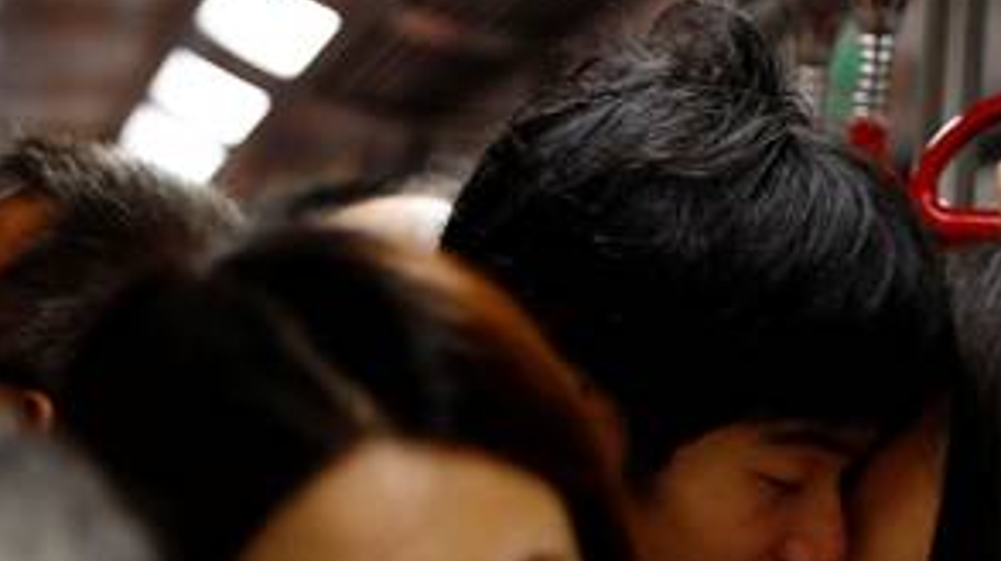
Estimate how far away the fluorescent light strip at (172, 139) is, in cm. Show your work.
Edges: (124, 123), (222, 167)
Physical size ≈ 24.1 cm
Apparent size = √((222 - 124)² + (167 - 123)²) = 107 px
Focal length ≈ 2780 px
Distance = focal length × physical size / apparent size = 2780 × 24.1 / 107 = 626.1 cm
